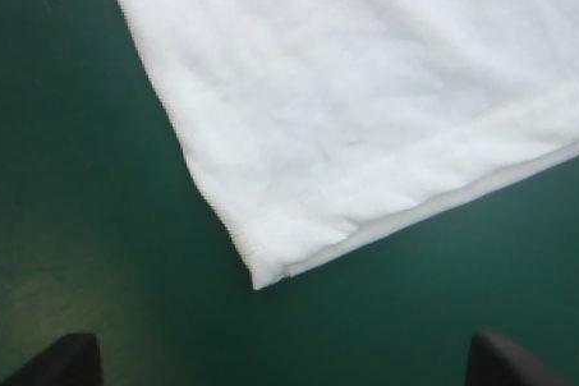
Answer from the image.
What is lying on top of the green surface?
A white cloth item

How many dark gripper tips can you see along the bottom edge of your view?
There are two dark gripper tips.

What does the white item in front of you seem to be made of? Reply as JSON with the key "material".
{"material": "fabric"}

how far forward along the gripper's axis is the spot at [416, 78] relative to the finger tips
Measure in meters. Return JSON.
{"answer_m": 0.108}

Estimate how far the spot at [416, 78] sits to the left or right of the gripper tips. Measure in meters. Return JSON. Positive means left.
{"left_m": -0.043}

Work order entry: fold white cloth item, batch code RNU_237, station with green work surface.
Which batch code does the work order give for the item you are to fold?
The batch code is RNU_237.

